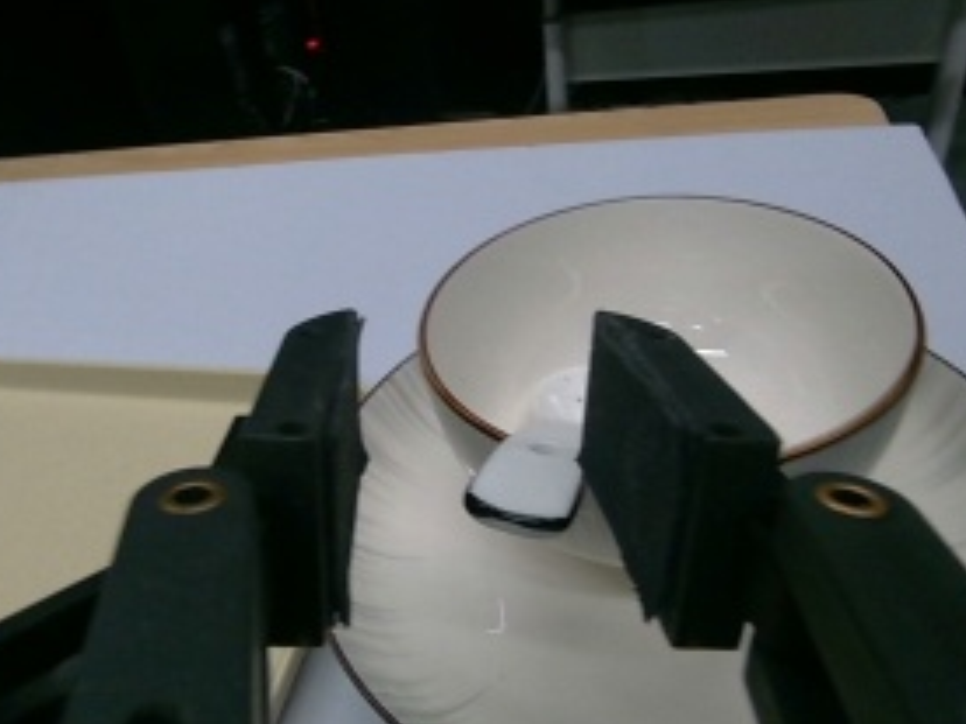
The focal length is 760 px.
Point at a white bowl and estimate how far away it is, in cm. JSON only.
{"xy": [782, 299], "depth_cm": 21.3}
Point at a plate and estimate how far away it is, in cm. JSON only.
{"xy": [509, 662], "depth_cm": 18.9}
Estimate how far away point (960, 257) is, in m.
0.295
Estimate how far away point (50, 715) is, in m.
0.062
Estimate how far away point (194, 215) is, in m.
0.463
